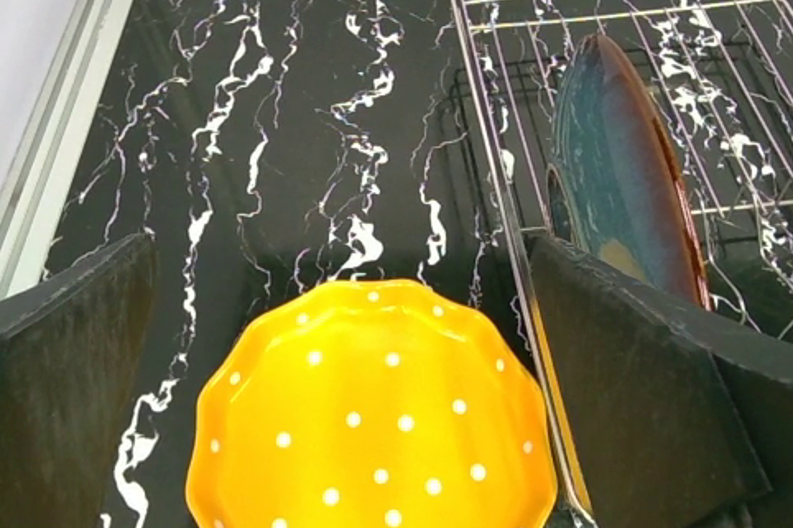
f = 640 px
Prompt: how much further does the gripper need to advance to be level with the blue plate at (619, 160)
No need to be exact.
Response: Around 9cm forward.

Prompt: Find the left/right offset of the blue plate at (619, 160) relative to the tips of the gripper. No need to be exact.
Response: About 11cm to the right, I think.

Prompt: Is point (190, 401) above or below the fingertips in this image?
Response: In the image, point (190, 401) is below the fingertips.

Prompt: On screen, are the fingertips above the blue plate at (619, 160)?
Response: No.

